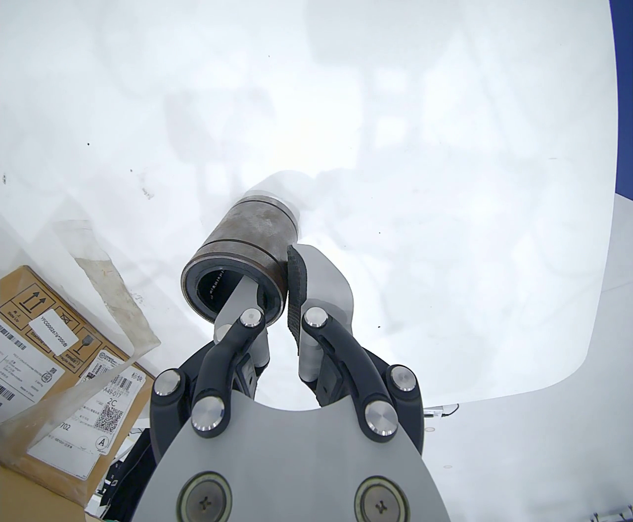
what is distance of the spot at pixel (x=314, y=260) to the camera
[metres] I'd say 0.105 m.
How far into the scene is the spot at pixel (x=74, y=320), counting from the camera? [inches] Close to 11.0 in.
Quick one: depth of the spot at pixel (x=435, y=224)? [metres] Around 0.165 m.
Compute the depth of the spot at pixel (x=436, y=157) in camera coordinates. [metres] Somewhere near 0.142 m.
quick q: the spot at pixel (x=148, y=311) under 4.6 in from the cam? no
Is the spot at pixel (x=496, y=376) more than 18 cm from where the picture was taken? yes
